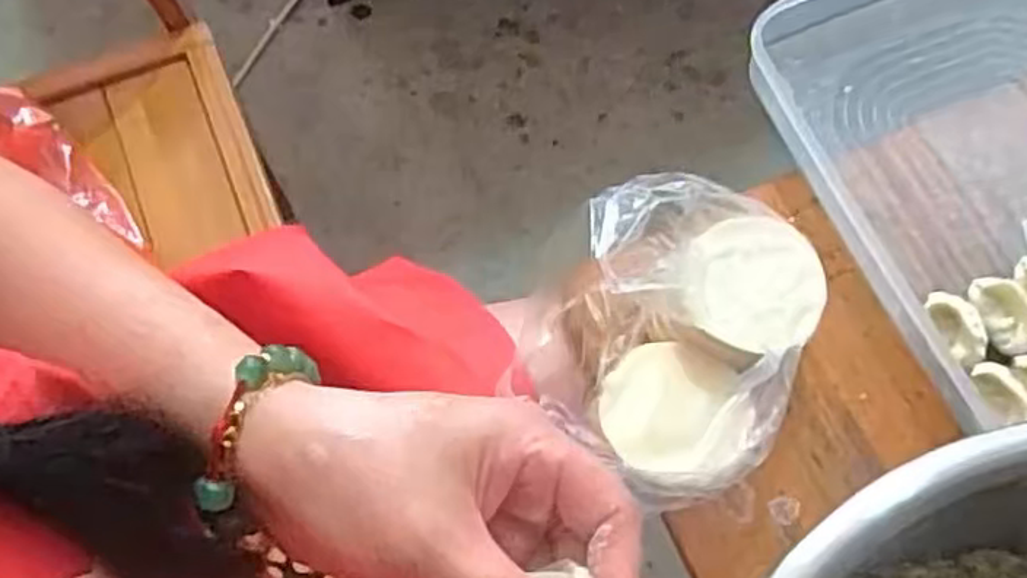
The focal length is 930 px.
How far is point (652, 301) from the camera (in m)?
0.422
